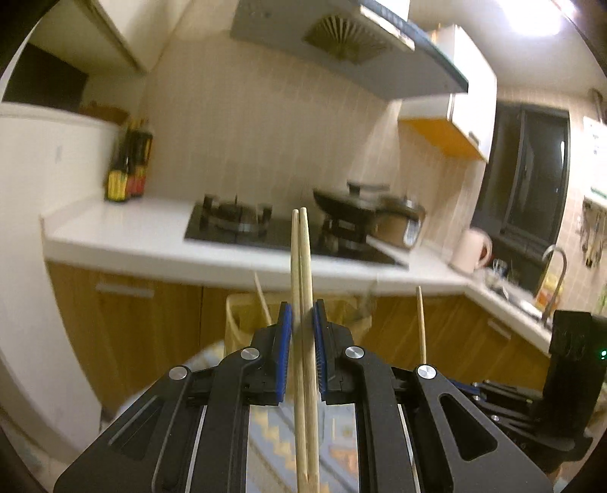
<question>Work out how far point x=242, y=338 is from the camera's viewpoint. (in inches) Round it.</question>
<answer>9 in.</answer>
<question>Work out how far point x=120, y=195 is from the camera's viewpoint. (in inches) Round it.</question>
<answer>22 in.</answer>
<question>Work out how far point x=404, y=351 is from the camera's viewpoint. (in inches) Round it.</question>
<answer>36 in.</answer>
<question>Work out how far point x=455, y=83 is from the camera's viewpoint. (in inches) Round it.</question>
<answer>23 in.</answer>
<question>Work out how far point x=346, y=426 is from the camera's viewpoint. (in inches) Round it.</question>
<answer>11 in.</answer>
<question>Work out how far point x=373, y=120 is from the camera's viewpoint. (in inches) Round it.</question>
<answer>42 in.</answer>
